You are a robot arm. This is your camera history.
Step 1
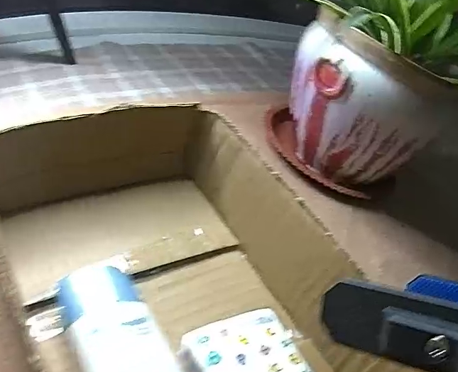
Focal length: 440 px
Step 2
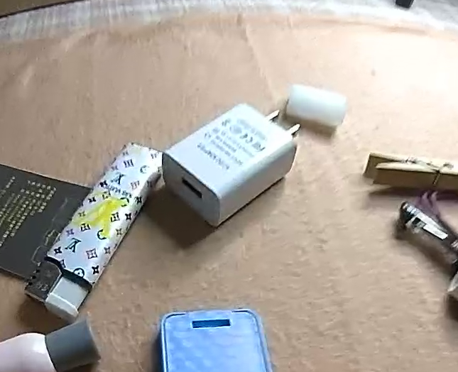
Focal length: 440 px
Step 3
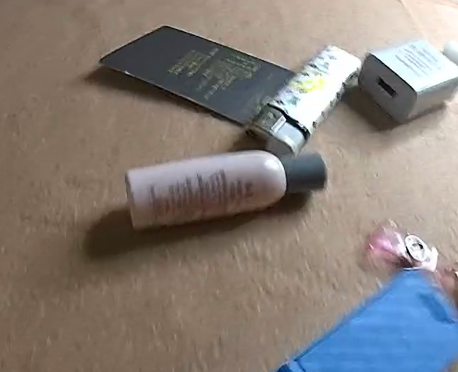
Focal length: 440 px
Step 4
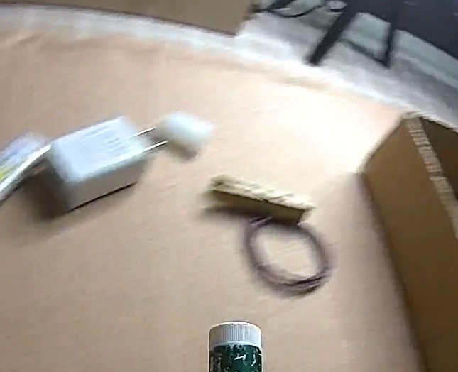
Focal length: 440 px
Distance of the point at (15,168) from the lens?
Looks like 21 centimeters.
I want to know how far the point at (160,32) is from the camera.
Roughly 37 centimeters from the viewpoint.
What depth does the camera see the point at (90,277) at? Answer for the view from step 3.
It's roughly 14 centimeters from the lens.
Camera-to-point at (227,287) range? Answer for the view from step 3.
Depth: 14 centimeters.
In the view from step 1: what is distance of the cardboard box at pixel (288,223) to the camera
27 centimeters, roughly.
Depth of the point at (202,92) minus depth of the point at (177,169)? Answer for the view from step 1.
14 centimeters.
